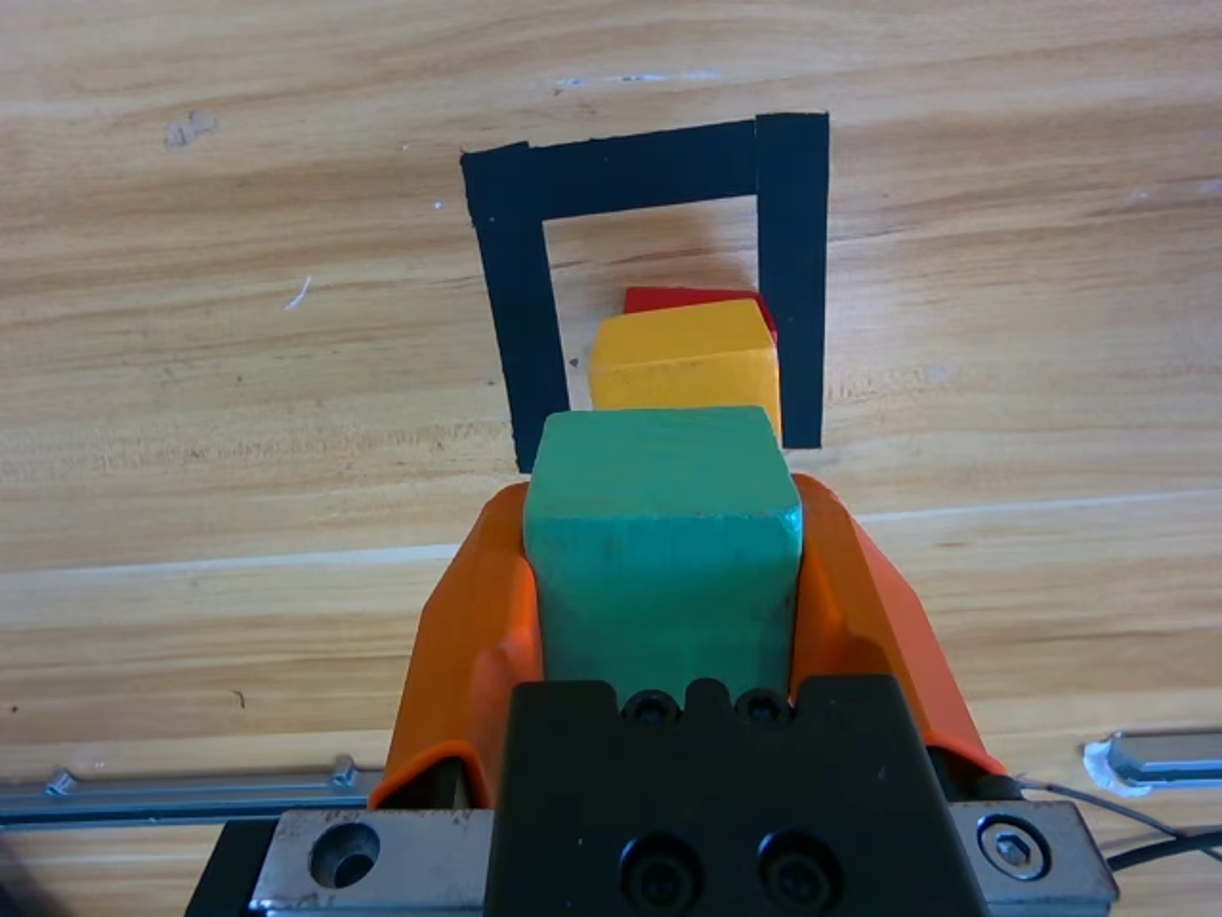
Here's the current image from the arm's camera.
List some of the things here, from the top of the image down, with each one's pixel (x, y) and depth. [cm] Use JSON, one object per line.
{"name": "red block", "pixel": [638, 298], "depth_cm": 22.2}
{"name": "yellow block", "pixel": [722, 352], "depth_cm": 15.4}
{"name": "metal rail", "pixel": [1140, 759], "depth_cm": 29.6}
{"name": "metal rail", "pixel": [65, 801], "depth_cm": 33.4}

